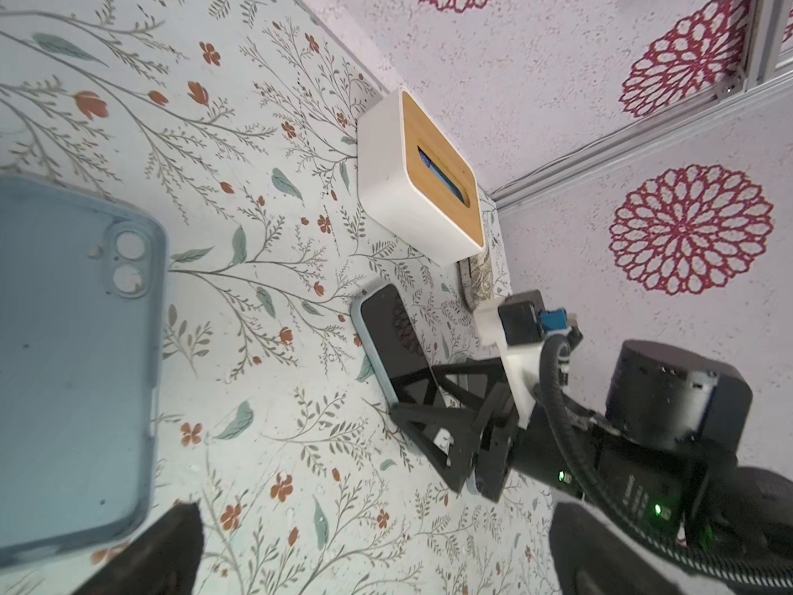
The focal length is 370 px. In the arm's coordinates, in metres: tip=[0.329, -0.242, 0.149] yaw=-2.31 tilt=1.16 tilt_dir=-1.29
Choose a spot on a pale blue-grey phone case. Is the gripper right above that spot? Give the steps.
Pale blue-grey phone case: at (34, 470)
Spot straight below the gripper: (153, 509)
Gap right in the image ≈ -0.049 m
Gap up in the image ≈ 0.015 m
Image right, in the arm's axes = (cos(yaw), sin(yaw)) = (cos(-2.31), sin(-2.31)) = (-0.674, -0.739)
Image up, in the arm's axes = (-sin(yaw), cos(yaw)) = (0.739, -0.674)
Move = gap right × image right + gap up × image up = -0.049 × (-0.674, -0.739) + 0.015 × (0.739, -0.674) = (0.044, 0.026) m
Goal = tip + move = (0.329, -0.242) + (0.044, 0.026) = (0.373, -0.216) m
Length of the move = √(0.044² + 0.026²) = 0.051 m
Lined up (within 0.02 m)? 0.051 ≥ 0.02, so no
